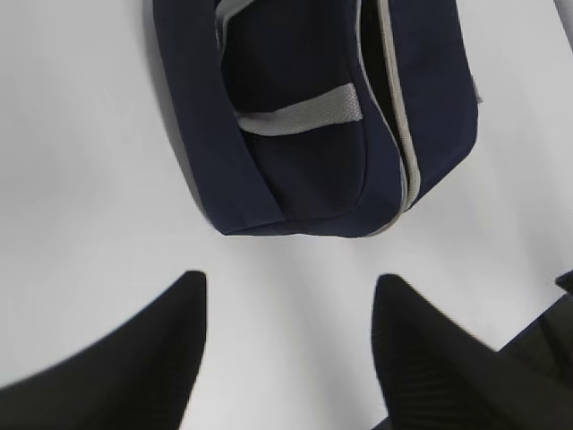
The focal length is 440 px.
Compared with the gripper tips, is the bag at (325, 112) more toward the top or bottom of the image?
top
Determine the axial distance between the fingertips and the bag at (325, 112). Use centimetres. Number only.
15.2
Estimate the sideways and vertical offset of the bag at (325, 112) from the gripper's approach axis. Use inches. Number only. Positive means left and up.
-0.7, 1.2
